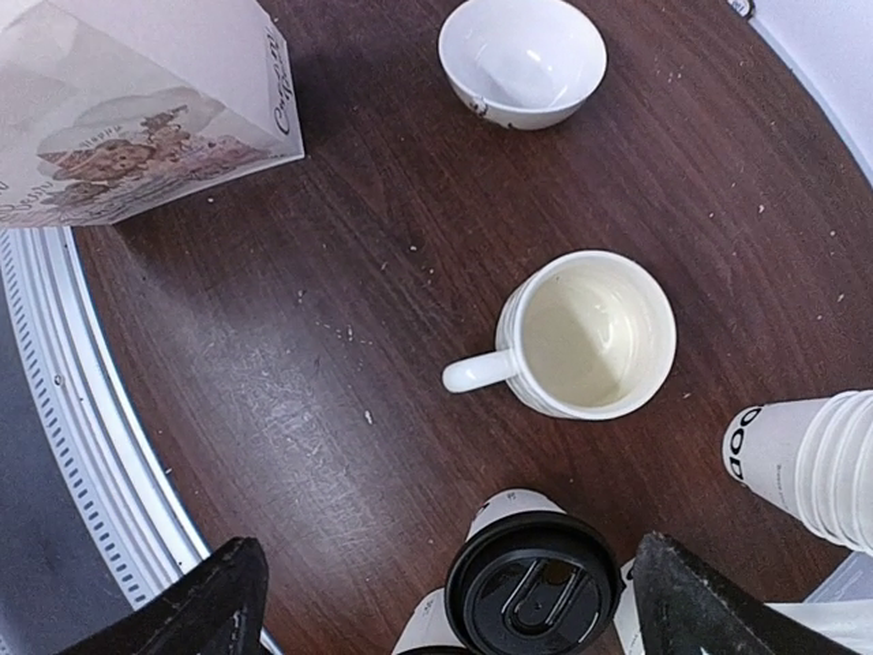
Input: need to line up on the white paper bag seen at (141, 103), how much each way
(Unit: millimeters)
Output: left by 151 mm, then up by 116 mm
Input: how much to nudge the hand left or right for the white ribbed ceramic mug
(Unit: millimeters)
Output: right by 98 mm
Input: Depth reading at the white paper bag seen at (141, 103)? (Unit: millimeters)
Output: 177 mm
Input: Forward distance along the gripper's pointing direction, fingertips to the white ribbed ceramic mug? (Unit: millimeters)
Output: 222 mm
